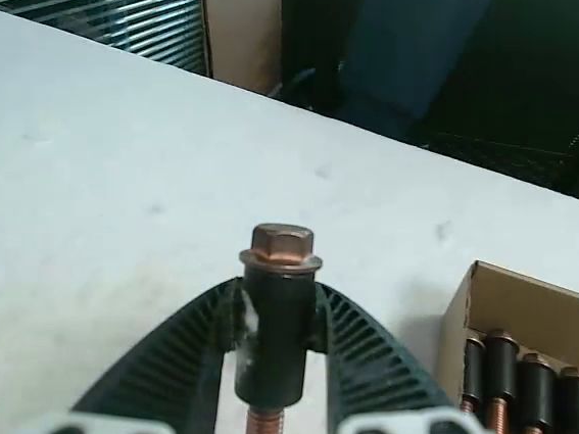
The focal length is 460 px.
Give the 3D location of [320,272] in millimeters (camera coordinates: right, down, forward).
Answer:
(21, 38, 316)

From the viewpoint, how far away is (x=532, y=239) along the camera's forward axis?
375 millimetres

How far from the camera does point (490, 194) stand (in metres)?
0.420

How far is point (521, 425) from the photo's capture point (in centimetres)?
23.3

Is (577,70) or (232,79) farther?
(232,79)

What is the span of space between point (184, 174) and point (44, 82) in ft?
0.758

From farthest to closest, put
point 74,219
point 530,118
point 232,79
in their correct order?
point 232,79 > point 530,118 > point 74,219

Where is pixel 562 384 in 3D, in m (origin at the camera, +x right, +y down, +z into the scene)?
(0.148, 0.091, 0.250)

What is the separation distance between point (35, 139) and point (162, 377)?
0.383 m

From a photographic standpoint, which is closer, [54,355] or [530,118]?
[54,355]

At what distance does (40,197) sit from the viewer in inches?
13.50

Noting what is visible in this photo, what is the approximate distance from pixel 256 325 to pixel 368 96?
0.403 metres

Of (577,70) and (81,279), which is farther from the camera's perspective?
(577,70)

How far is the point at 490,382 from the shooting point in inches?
9.67

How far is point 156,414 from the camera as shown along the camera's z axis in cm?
8.1

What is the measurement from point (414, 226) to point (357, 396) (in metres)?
0.297

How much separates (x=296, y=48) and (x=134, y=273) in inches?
57.18

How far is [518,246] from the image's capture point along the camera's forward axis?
365mm

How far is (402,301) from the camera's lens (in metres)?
0.304

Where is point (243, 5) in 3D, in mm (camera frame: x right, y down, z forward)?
(-118, -542, 1187)

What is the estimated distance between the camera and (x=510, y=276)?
255mm

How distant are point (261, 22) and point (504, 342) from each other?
1.226 meters

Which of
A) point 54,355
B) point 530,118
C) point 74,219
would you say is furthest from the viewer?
point 530,118
